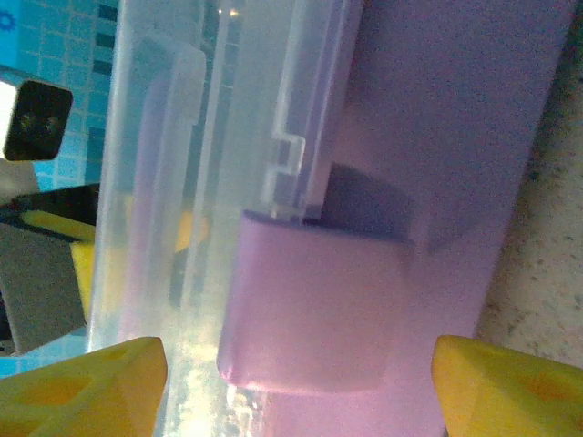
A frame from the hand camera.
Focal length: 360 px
Input: what is distance between the purple latch located at x=313, y=306 and the spot at x=531, y=243
Report lengths in cm.
Output: 9cm
Input: Is the spot at x=394, y=149 in excess of 6cm from the lens? Answer yes or no.
Output: yes
Input: Estimate the distance between the camera and the spot at x=531, y=243. Report lengths in cm.
Output: 13cm
Input: what is distance of the spot at x=482, y=73 to the camera
Report lengths in cm.
Output: 10cm
Input: distance camera the purple latch located at x=313, y=306
Report lengths in cm.
Output: 9cm
Input: Which has the lower depth value, the spot at x=36, y=311 or the spot at x=311, y=351?
Output: the spot at x=311, y=351
Input: If I'm looking through this camera, how far away is the spot at x=288, y=377, in cm?
Output: 9cm
Input: Judging from the image, how far is the spot at x=311, y=351 from the spot at x=288, y=377, in cm?
Output: 1cm
